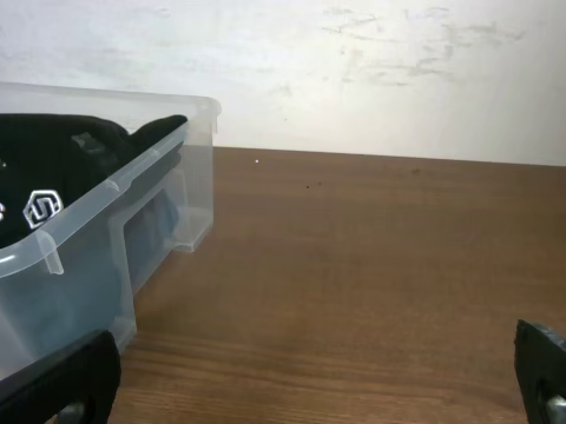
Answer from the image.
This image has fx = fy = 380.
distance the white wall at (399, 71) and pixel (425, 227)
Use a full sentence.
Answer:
The Euclidean distance from the white wall at (399, 71) to pixel (425, 227) measures 242mm.
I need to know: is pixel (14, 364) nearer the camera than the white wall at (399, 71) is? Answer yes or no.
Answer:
Yes.
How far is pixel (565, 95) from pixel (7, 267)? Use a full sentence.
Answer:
Pixel (565, 95) and pixel (7, 267) sit about 655mm from each other.
